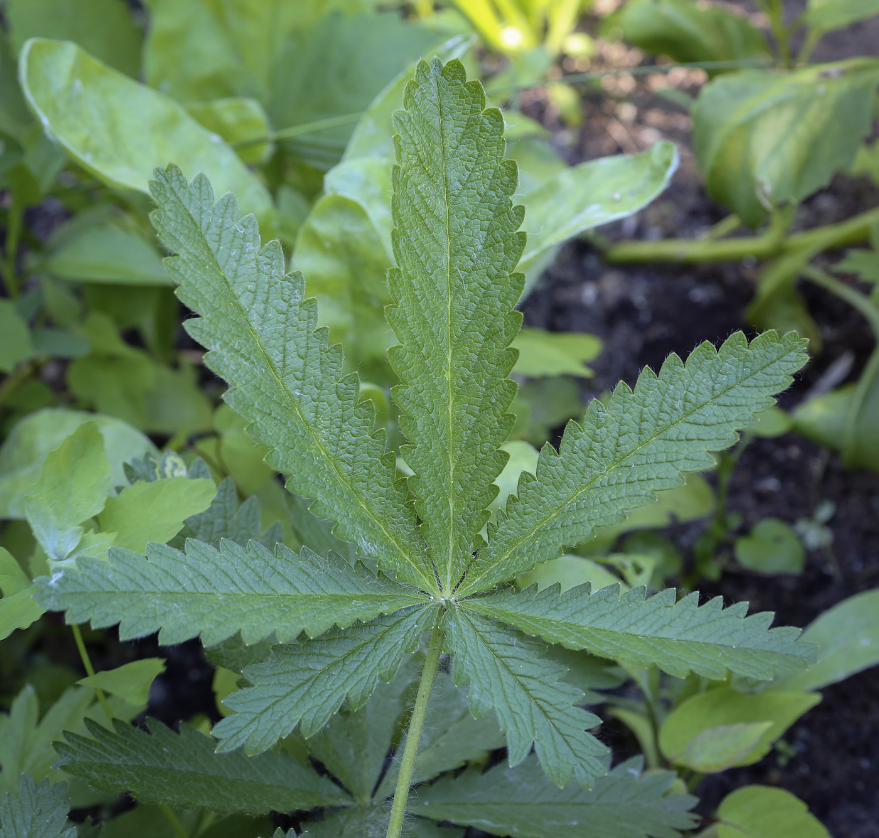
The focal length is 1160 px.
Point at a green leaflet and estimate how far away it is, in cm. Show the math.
Location: (452, 304)
Edges: (452, 63), (452, 589)
Size in the image = 589 - 63 = 526 px
Real size: about 10.1 cm
Depth = focal length * real size / size in the image = 1160 * 10.1 / 526 = 22.3 cm
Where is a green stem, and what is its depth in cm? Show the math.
Location: (90, 670)
Edges: (73, 624), (111, 720)
Size in the image = sqrt((111 - 73)^2 + (720 - 624)^2) = 103 px
Real size: about 2.1 cm
Depth = focal length * real size / size in the image = 1160 * 2.1 / 103 = 23.7 cm
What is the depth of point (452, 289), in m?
0.22
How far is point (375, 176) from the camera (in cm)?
31.9
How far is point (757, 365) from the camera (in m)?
0.22
